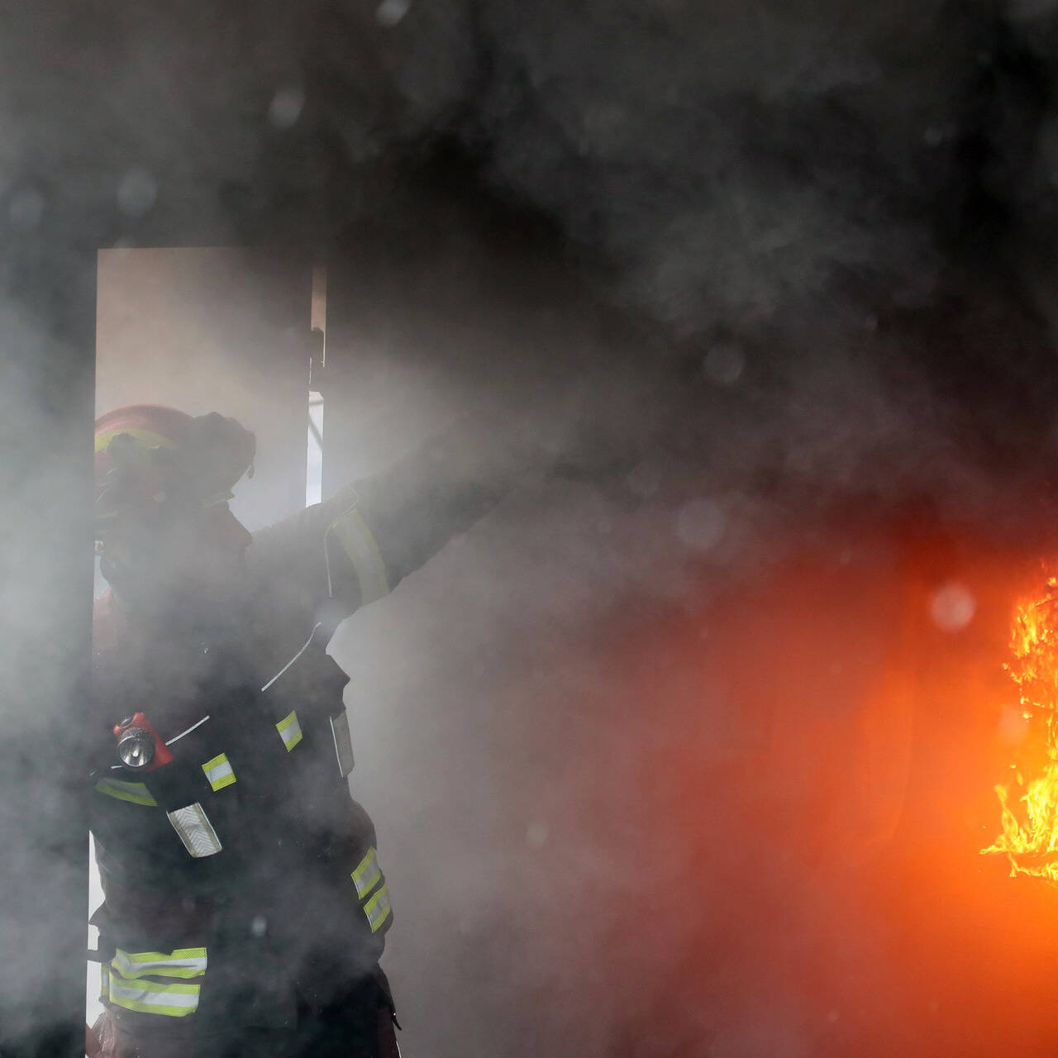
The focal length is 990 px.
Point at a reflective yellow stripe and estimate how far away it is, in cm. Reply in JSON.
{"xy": [362, 555], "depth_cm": 173.6}
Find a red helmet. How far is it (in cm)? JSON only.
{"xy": [165, 459], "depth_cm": 163.3}
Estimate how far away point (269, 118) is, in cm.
153.2
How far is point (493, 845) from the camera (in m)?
2.062
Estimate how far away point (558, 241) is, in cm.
198.9
